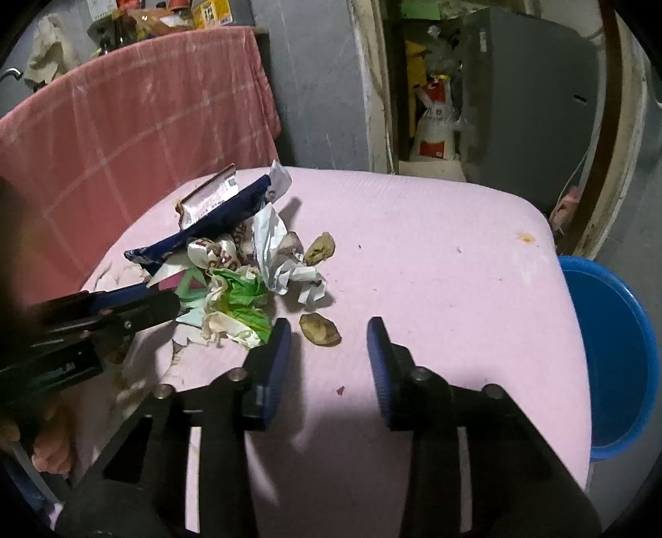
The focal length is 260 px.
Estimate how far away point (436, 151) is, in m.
1.28
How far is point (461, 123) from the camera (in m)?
1.10
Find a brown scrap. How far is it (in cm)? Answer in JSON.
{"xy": [318, 329], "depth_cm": 12.5}
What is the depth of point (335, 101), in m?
0.51
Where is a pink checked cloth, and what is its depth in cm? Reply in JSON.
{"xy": [157, 114], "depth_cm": 26.0}
